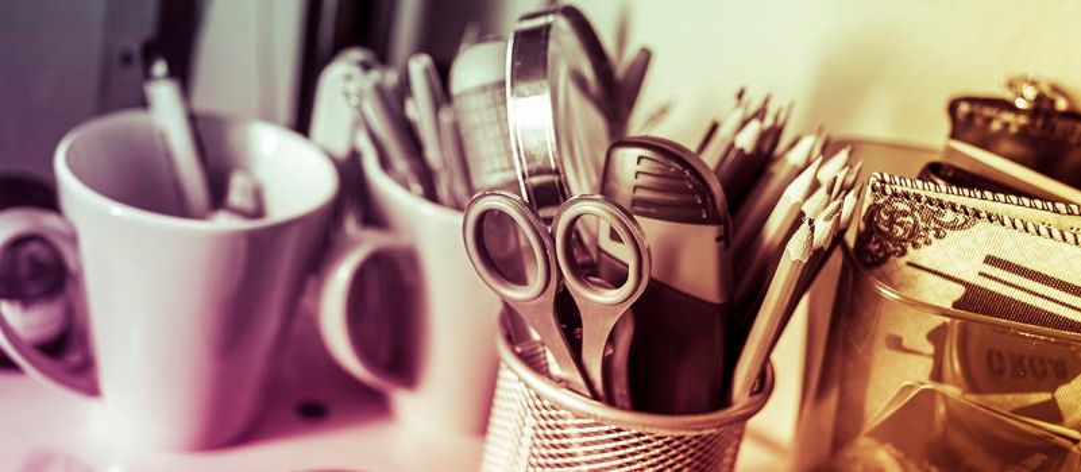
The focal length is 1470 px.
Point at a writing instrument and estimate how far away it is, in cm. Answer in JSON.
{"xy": [772, 313], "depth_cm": 46.7}
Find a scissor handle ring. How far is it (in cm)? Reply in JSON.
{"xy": [531, 235], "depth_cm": 45.3}
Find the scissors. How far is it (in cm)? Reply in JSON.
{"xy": [562, 263], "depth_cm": 45.4}
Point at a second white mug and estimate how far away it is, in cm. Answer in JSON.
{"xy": [413, 312], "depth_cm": 58.6}
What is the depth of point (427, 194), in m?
0.57
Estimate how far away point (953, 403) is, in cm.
48.1
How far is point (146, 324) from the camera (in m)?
0.54
